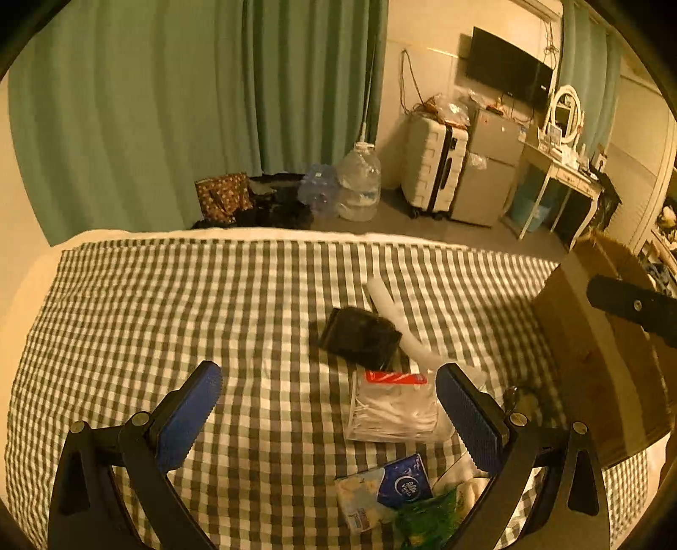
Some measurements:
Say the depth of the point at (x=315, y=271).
324 millimetres

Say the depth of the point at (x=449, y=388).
93 millimetres

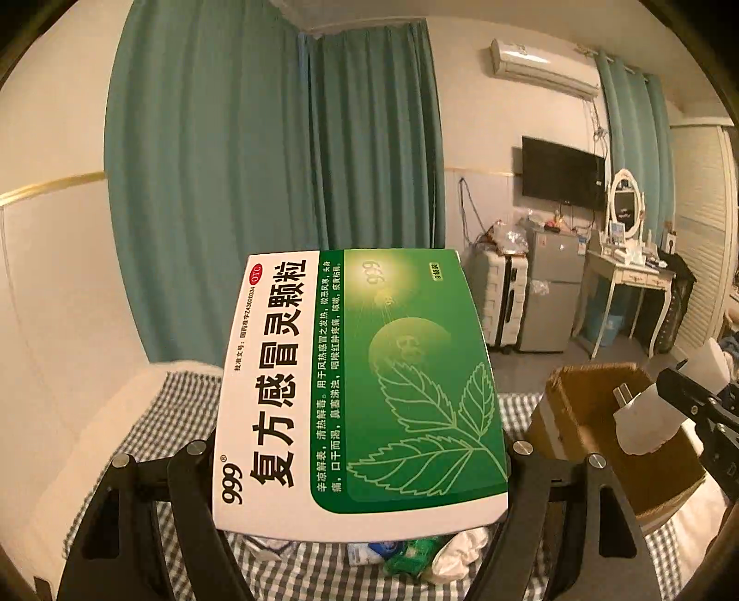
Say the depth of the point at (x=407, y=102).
1548 millimetres

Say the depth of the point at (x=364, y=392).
74 millimetres

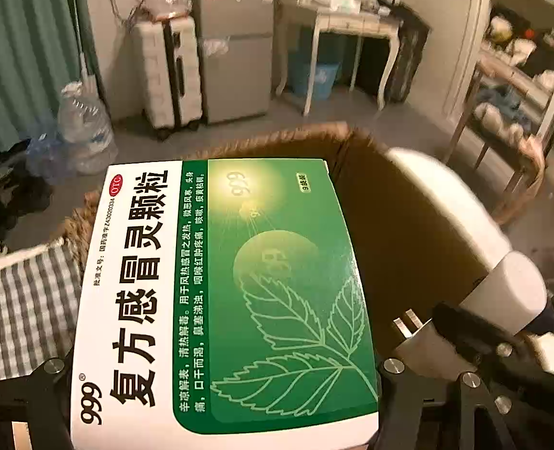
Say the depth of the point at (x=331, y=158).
245 millimetres

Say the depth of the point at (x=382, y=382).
68 millimetres

